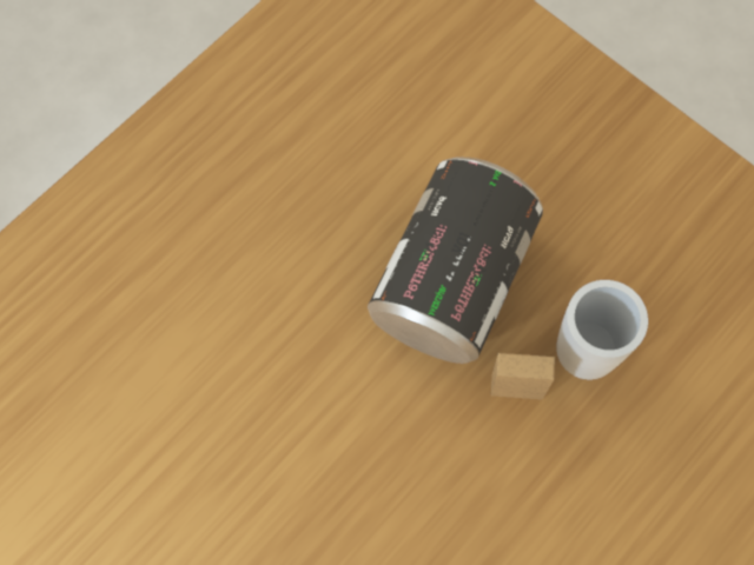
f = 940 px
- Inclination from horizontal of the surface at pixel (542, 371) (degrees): 2
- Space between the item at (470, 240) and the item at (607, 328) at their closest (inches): 1.5
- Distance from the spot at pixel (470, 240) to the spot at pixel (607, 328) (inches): 4.6
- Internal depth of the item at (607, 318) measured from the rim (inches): 2.6
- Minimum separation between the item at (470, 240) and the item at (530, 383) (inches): 0.4
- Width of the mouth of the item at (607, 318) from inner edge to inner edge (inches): 1.5
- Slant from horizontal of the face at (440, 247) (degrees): 12
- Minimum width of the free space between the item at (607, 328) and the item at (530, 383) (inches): 0.5
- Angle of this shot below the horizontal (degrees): 71
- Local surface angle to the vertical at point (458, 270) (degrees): 78
